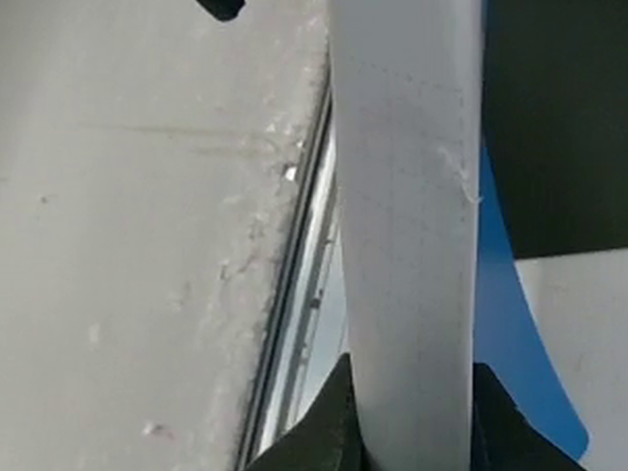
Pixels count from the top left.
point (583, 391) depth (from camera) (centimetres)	36.5
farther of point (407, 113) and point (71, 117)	point (71, 117)
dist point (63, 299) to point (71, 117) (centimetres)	11.2
